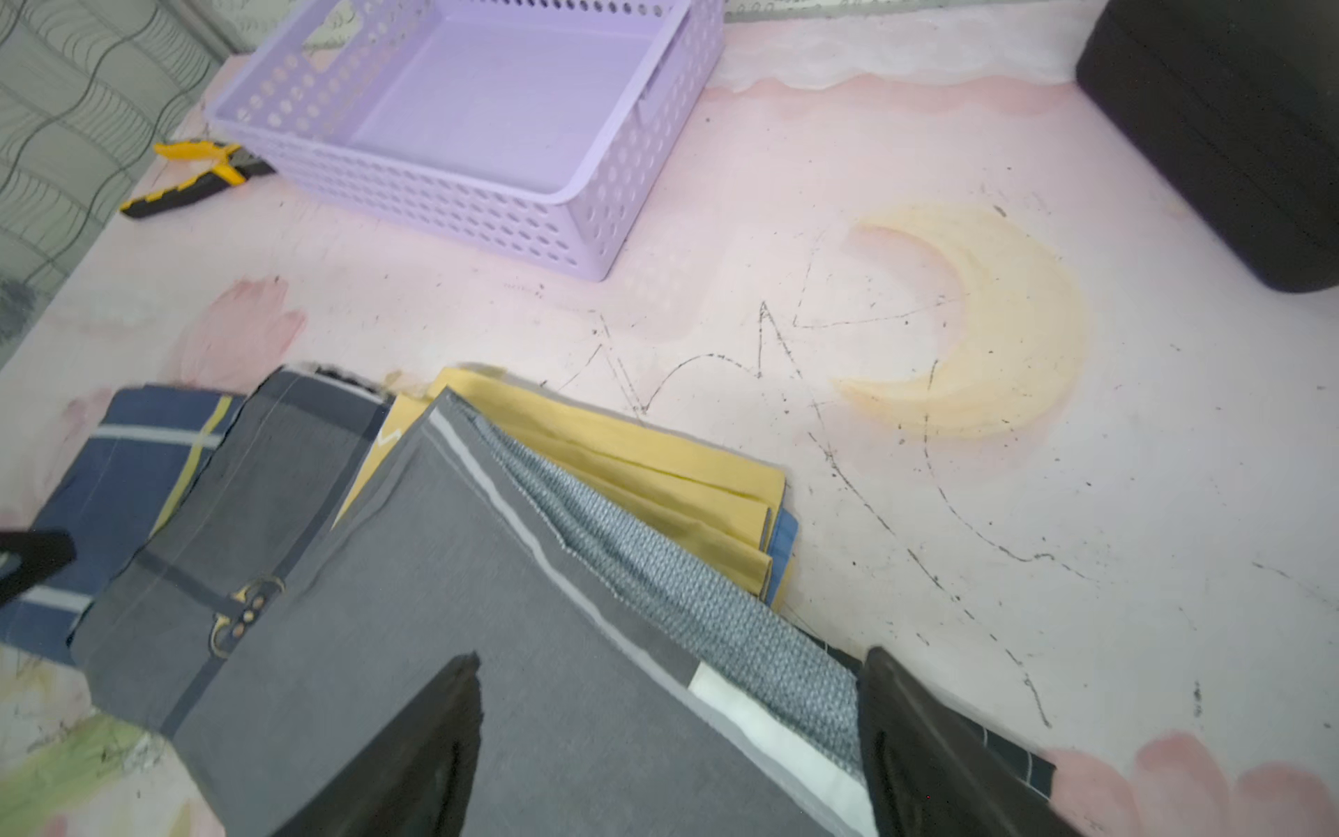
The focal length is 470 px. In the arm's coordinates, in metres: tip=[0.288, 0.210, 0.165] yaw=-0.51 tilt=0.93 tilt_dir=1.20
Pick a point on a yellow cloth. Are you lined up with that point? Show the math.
Yellow cloth: pixel (653, 450)
Going straight down, the gripper lands at: (709, 669)
Error right in the picture ≈ -0.032 m
Error up in the picture ≈ 0.102 m
Picture right, in the arm's axes = (cos(yaw), sin(yaw)) = (cos(-0.51), sin(-0.51)) = (0.873, -0.488)
Picture up, in the arm's axes = (-sin(yaw), cos(yaw)) = (0.488, 0.873)
Move = error right × picture right + error up × picture up = -0.032 × (0.873, -0.488) + 0.102 × (0.488, 0.873) = (0.022, 0.105) m
Goal = tip + move = (0.288, 0.210) + (0.022, 0.105) = (0.310, 0.315) m
Length of the move = √(0.022² + 0.105²) = 0.107 m
Lined up (within 0.02 m)? 0.107 ≥ 0.02, so no
